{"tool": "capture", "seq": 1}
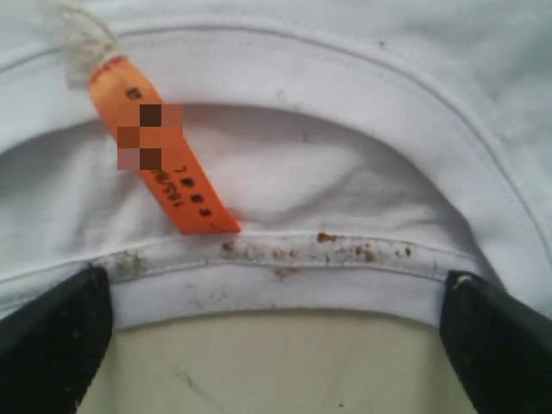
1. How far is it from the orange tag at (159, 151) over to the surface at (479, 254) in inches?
4
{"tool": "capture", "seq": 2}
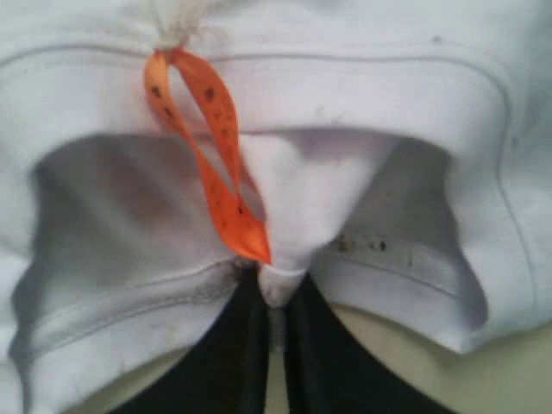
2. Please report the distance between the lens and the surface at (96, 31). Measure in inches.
4
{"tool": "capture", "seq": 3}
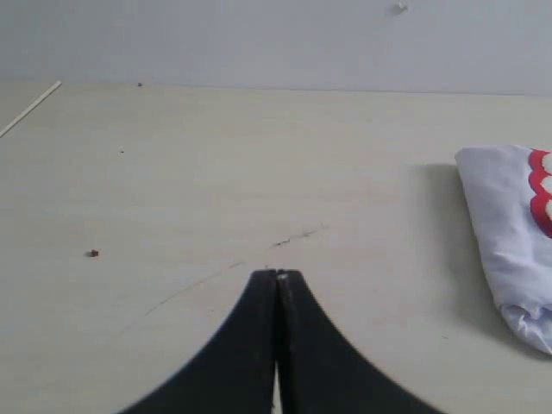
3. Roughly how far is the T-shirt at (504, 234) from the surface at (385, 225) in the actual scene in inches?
4
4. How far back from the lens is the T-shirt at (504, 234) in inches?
14
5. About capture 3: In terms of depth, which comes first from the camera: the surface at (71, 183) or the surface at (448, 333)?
surface at (448, 333)
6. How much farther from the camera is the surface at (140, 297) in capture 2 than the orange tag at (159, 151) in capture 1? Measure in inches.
1
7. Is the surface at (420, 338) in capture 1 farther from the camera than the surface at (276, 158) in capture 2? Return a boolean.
true
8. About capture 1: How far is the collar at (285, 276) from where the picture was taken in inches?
5
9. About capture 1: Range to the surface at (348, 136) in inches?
4
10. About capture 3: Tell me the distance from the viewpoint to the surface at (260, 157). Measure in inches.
20
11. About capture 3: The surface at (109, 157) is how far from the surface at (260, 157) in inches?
7
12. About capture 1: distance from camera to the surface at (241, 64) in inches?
4
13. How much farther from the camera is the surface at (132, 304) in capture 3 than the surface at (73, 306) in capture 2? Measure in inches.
8
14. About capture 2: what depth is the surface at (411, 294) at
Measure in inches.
5
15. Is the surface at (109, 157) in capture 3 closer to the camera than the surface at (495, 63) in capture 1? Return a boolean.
false
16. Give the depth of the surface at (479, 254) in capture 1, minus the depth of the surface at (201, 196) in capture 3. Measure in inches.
-13
